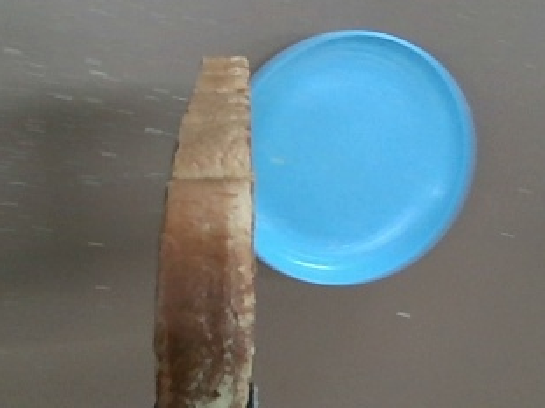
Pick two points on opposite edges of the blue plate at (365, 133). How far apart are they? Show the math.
Physical size ≈ 19.5 cm
Edge pixels: (363, 30), (363, 281)
Size in the image = 281 - 30 = 251 px
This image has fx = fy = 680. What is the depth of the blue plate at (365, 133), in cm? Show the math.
Depth = focal length × physical size / size in the image = 680 × 19.5 / 251 = 52.8 cm
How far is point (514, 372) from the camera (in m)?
0.626
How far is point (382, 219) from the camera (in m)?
0.545
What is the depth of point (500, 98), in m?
0.553
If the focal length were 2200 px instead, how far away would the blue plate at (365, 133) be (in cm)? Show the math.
Depth = focal length × physical size / size in the image = 2200 × 19.5 / 251 = 170.9 cm
